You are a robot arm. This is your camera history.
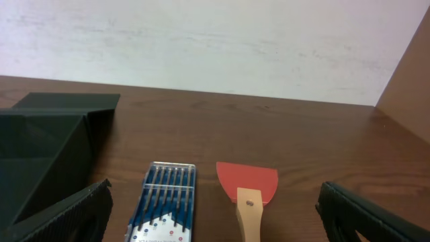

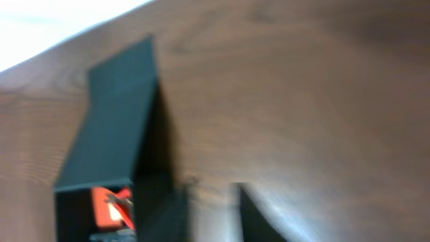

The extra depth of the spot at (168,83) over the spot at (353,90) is 127 mm.
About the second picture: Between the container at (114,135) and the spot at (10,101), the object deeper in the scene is the spot at (10,101).
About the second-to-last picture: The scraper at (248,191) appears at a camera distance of 300 mm.
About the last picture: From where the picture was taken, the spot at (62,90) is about 521 mm away.
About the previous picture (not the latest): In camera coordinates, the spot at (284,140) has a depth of 449 mm.
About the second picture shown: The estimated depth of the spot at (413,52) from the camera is 206 mm.
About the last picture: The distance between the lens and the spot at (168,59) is 357 mm.
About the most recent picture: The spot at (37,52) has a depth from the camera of 580 mm.
